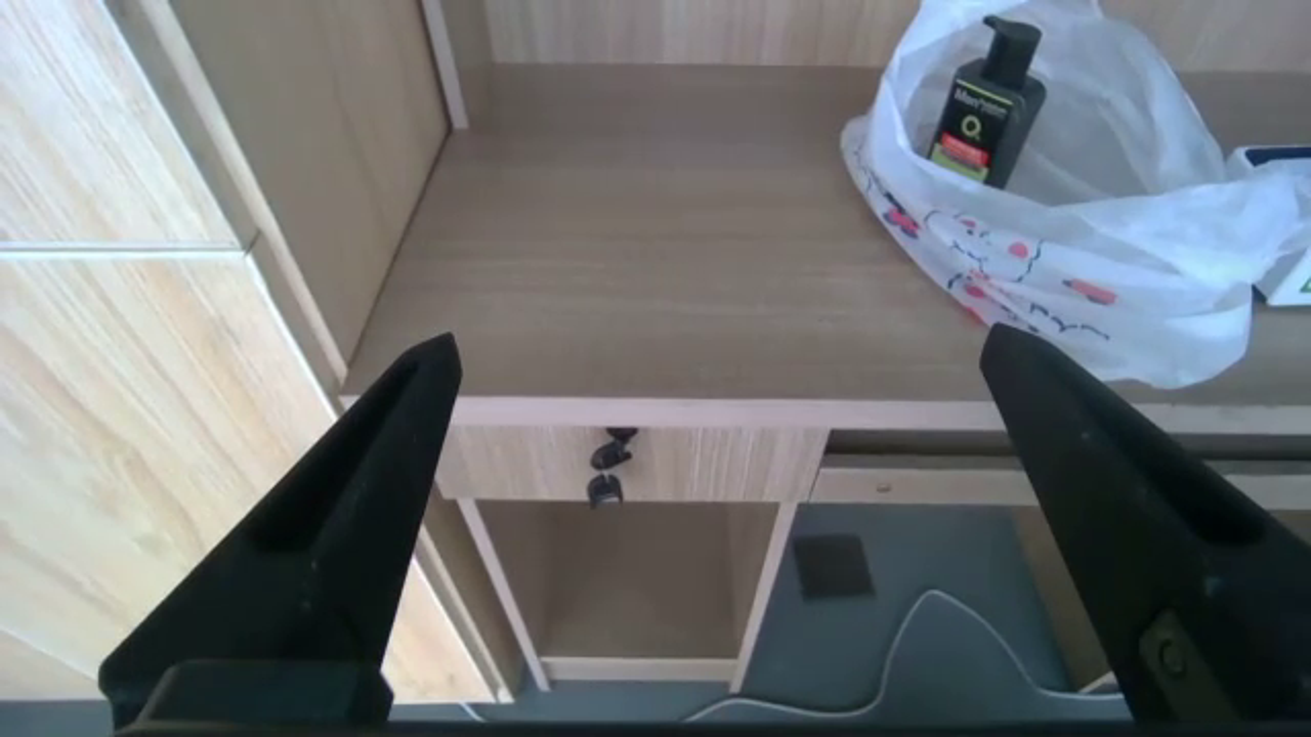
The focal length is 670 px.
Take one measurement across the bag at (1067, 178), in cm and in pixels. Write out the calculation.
True size: about 27.5 cm
Edges: (888, 69), (1250, 290)
Size in the image = sqrt((1250 - 888)^2 + (290 - 69)^2) = 424 px
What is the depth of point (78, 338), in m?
0.390
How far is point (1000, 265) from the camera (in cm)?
43.8
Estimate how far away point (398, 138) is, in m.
0.516
